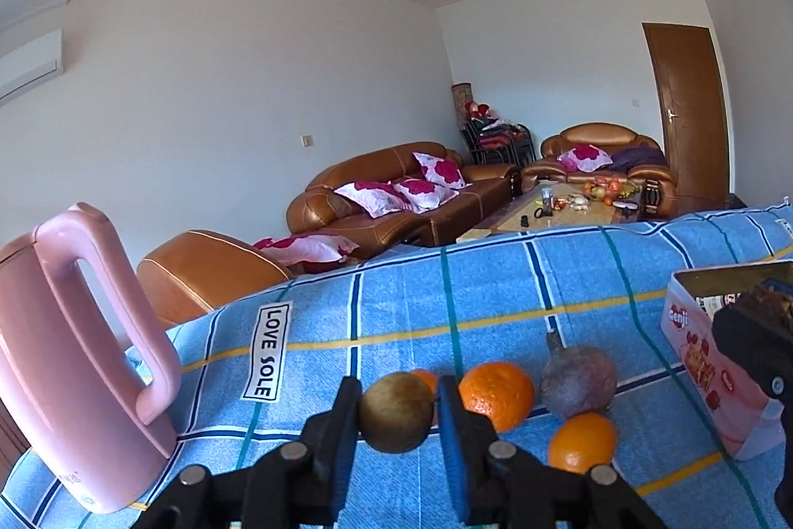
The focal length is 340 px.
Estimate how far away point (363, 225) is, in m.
1.942
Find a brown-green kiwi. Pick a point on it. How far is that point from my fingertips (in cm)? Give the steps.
Where the fingertips would meet: pixel (396, 389), depth ≈ 13.1 cm
Brown-green kiwi: pixel (395, 412), depth ≈ 10.0 cm
Ahead = object depth - fingertip depth = 10.0 - 13.1 = -3.1 cm
Right of the fingertips ≈ 0.0 cm
Down from the fingertips ≈ 0.0 cm
Total distance = √(ahead² + right² + down²) = √((-3.1)² + 0.0² + 0.0²) = 3.1 cm
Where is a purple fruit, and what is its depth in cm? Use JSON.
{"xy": [577, 382], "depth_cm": 15.9}
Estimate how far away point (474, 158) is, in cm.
358.6
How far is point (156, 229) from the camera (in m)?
1.628
